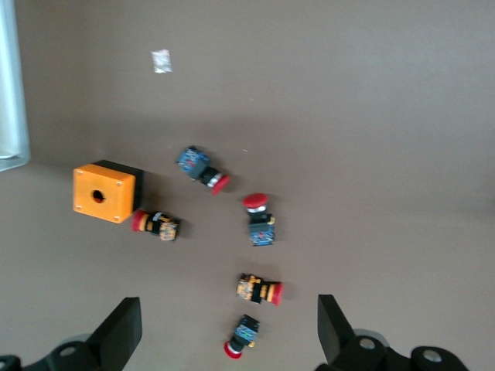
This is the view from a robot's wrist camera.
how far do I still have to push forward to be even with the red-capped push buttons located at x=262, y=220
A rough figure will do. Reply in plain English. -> The gripper's remaining advance to be level with the red-capped push buttons located at x=262, y=220 is 29 cm.
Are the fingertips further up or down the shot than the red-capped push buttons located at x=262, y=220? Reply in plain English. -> The fingertips are further down in the shot.
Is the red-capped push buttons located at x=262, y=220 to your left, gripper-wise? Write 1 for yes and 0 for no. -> 0
